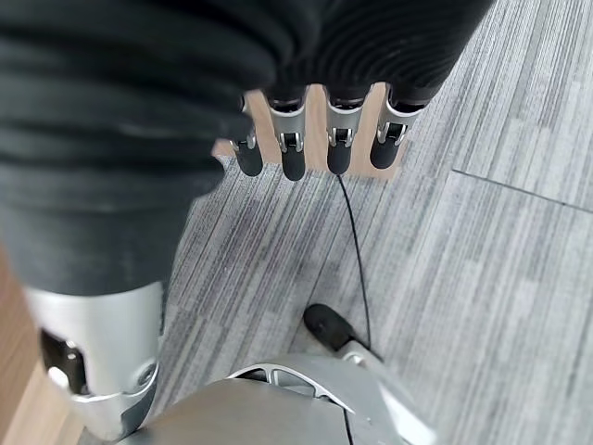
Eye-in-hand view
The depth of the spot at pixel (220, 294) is 64 cm.
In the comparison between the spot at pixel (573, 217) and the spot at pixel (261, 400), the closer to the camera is the spot at pixel (261, 400).
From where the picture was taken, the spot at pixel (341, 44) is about 7 cm away.
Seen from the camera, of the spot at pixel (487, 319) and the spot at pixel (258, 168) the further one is the spot at pixel (487, 319).
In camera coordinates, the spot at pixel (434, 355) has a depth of 57 cm.
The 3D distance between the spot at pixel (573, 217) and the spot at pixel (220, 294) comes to 73 cm.
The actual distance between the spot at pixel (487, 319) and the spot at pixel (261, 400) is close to 58 cm.
